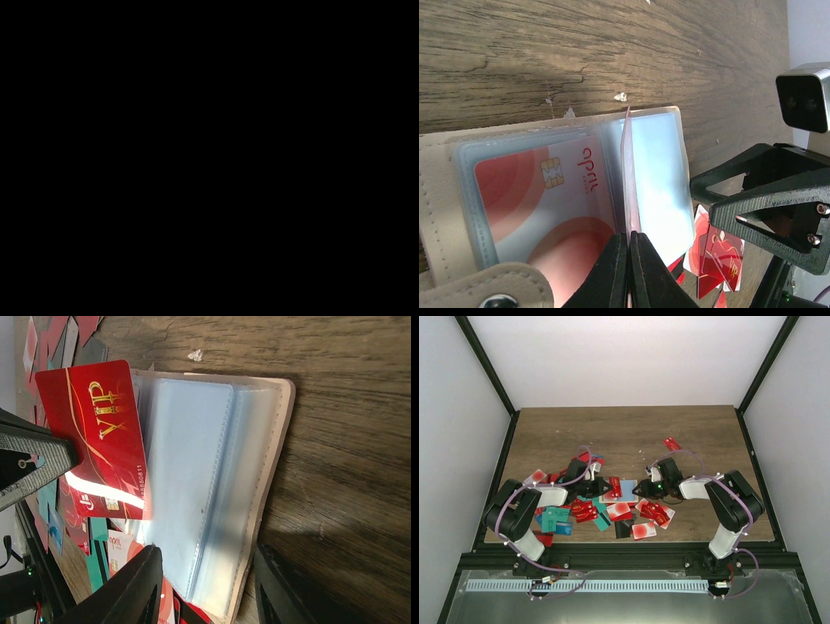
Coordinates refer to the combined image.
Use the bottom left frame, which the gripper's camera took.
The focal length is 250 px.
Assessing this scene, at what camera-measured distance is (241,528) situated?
0.318 feet

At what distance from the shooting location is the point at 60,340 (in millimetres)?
261

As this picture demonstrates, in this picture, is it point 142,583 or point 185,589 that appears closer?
point 142,583

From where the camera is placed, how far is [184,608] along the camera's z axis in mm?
136

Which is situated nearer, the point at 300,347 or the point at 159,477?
the point at 300,347

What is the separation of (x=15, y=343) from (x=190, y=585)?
57.6 centimetres

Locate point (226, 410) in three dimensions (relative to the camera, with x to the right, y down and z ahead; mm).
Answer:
(8, -22, 95)

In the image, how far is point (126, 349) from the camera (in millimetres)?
166

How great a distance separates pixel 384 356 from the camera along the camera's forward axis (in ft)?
0.217

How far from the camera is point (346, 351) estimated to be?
73 millimetres

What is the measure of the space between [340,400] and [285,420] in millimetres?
17

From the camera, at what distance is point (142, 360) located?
15.2cm

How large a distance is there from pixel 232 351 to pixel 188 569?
0.096m

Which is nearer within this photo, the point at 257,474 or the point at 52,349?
the point at 257,474

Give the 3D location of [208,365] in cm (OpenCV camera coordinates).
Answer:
(0.2, -4.7, 11.3)

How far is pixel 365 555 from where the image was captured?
0.073 m

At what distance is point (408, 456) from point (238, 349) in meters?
0.070
